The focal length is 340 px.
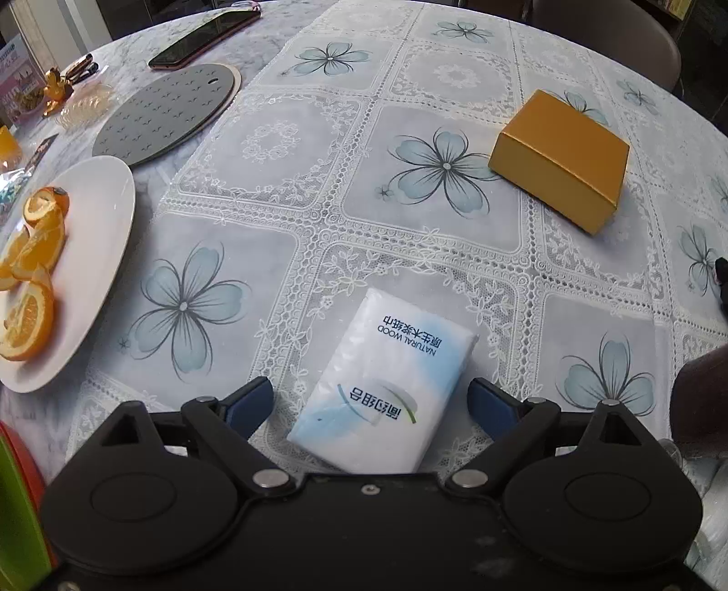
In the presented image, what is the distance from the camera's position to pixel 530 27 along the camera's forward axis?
33.5 centimetres

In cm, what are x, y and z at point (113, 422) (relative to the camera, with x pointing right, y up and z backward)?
(-7.4, -3.5, -7.1)

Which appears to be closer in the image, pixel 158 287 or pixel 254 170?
pixel 158 287

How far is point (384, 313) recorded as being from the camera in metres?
0.141

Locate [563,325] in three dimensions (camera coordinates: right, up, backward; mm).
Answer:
(107, -15, -169)

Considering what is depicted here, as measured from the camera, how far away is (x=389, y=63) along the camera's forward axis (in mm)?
265

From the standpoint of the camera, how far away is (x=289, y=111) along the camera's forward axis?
0.773 feet

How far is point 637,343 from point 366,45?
0.359m

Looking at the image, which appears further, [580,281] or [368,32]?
[368,32]

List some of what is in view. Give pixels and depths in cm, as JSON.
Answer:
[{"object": "gold box", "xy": [562, 159], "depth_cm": 17.1}, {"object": "grey round trivet", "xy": [168, 111], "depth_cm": 23.9}, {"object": "phone", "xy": [205, 39], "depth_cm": 29.8}, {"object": "white plate", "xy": [103, 255], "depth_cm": 17.4}]

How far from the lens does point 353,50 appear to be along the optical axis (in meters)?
0.277

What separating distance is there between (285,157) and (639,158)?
31.9cm

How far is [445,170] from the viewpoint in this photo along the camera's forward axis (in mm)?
209

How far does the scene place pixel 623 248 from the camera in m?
0.189

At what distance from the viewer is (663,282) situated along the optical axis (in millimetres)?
180

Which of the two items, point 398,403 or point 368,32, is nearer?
point 398,403

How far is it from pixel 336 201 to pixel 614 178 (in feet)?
0.595

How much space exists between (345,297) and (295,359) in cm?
4.1
